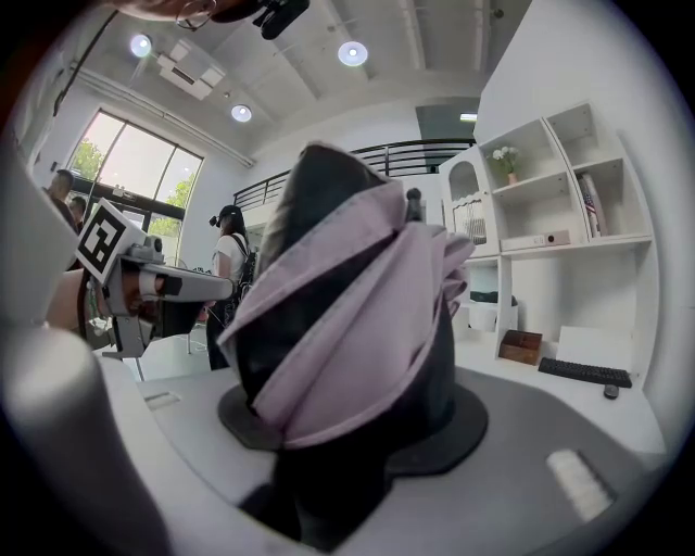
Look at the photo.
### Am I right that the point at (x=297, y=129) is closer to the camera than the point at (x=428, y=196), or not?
Nope

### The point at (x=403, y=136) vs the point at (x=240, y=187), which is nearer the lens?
The closer one is the point at (x=403, y=136).

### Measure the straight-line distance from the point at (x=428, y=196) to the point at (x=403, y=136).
Roughly 154 cm.

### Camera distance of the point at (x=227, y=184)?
That's 364 cm.

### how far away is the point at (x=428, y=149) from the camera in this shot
230 cm, roughly.

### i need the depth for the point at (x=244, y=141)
Somewhere near 376 cm.

